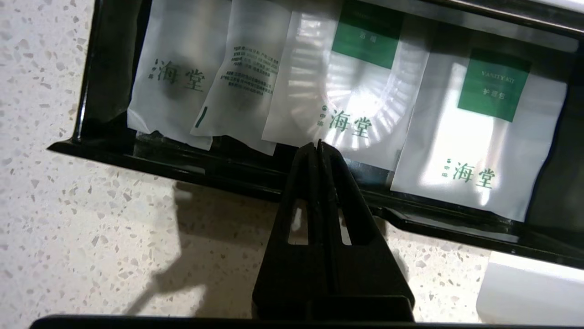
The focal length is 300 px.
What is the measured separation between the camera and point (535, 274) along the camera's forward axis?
0.568 ft

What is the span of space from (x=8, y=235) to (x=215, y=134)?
0.426ft

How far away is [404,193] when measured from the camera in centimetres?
14.7

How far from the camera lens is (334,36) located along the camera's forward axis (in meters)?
0.13

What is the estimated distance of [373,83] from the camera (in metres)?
0.14

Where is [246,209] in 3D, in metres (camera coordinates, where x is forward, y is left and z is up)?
(0.163, 0.025, -0.022)

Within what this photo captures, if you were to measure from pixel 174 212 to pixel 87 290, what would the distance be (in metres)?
0.07

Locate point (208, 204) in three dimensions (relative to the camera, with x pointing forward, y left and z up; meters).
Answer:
(0.162, 0.046, -0.019)

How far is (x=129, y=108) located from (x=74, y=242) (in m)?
0.08

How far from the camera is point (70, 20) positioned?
0.499 ft

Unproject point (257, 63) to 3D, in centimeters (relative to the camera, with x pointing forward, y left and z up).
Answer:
(12.9, 1.5, 4.6)

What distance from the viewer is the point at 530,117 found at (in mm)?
138

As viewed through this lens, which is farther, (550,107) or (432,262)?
(432,262)

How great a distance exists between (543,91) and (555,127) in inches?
0.72

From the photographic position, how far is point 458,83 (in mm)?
136

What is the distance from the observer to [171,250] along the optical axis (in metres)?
0.16

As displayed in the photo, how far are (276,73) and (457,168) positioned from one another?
0.10 m

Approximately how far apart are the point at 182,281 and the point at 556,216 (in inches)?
7.33

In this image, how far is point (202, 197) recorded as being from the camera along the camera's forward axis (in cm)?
16.2

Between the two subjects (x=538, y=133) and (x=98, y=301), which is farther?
(x=98, y=301)
